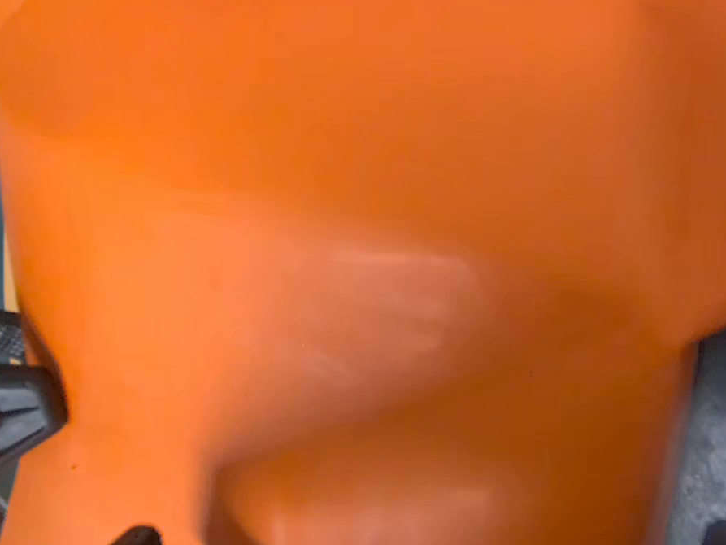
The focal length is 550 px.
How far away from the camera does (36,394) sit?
0.143m

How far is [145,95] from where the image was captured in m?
0.103

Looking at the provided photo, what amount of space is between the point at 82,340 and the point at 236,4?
0.082 m

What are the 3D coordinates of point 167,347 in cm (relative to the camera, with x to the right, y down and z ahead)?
(-3.9, 1.4, 11.9)

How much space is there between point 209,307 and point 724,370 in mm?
112

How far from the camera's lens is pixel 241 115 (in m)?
0.094

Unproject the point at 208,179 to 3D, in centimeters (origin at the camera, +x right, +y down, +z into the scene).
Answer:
(-2.7, -1.6, 10.1)

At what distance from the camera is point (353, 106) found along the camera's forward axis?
85 millimetres

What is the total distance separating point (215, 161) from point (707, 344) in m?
0.111

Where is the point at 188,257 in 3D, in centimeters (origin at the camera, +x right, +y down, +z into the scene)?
(-3.2, -0.3, 10.9)

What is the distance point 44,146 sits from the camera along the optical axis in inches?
4.76

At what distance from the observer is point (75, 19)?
0.356ft

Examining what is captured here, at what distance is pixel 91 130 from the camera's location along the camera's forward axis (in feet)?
0.368

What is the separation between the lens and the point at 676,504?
127 mm

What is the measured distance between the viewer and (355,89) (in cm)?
8.4
